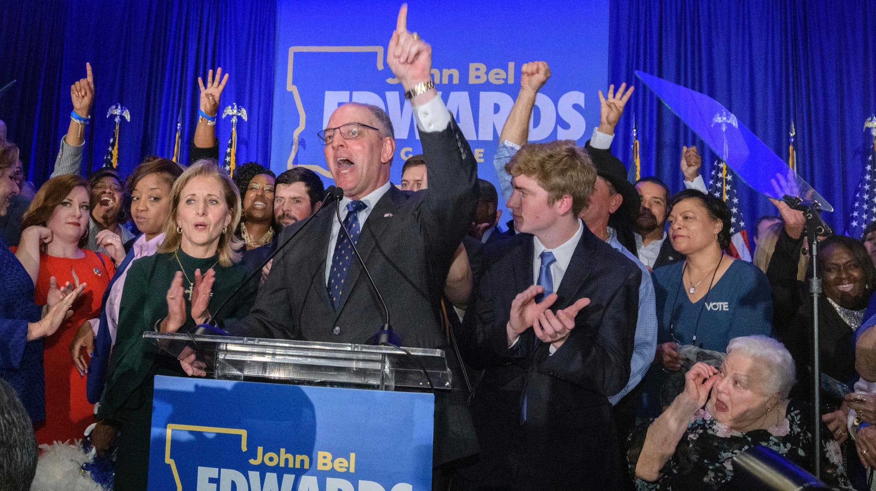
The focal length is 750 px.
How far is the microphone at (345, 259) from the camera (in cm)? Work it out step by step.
Edges: (349, 202), (387, 345)
Real span parallel to the image plane ≈ 35.3 cm
Span in the image = √((387 - 349)² + (345 - 202)²) = 148 px
Distance from the camera = focal length · real span / span in the image = 750 · 35.3 / 148 = 178.9 cm
